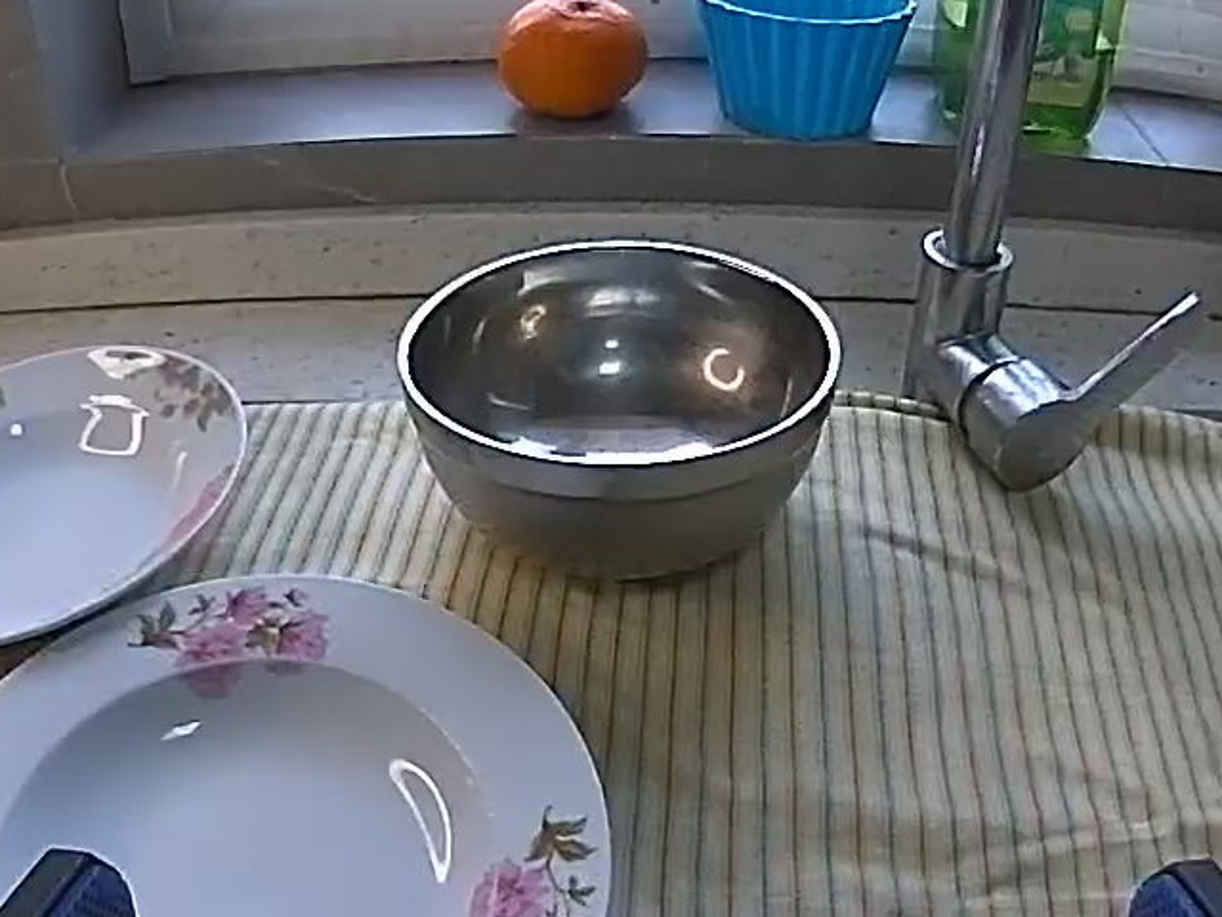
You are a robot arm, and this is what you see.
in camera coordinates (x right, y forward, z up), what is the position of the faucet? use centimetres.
(12.9, 37.8, 17.2)
